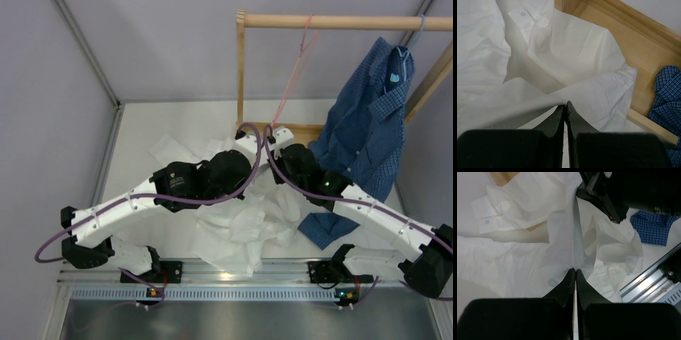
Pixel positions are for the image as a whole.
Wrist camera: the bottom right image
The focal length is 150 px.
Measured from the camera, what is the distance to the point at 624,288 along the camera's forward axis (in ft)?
1.427

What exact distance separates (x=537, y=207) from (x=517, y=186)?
72mm

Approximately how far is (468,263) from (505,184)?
10.53 inches

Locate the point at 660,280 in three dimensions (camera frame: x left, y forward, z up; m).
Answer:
(-0.275, 0.432, -0.074)

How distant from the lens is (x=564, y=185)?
0.404 metres

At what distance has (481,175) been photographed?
46.9cm

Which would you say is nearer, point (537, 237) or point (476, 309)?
point (476, 309)

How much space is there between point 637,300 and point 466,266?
522 millimetres

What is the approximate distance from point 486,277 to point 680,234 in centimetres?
60.1

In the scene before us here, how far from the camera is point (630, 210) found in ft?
1.466

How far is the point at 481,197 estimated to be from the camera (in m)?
0.466

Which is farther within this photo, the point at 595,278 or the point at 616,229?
the point at 595,278

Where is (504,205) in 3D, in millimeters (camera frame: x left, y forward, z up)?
(176, 408, 138)

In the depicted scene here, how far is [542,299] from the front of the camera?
0.116ft

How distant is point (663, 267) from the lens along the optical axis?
427 millimetres

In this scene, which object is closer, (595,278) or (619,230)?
(619,230)

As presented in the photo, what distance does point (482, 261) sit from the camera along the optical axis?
45.4cm

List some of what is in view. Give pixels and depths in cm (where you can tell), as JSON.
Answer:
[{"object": "buttoned cuff", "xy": [488, 212], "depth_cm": 45.7}, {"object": "table", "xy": [676, 236], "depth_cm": 43.7}, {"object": "shirt", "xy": [564, 235]}]
